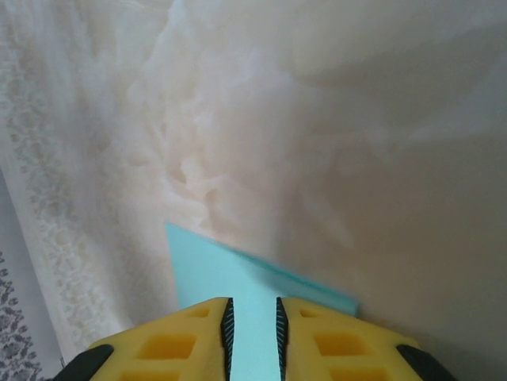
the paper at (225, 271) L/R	Left.
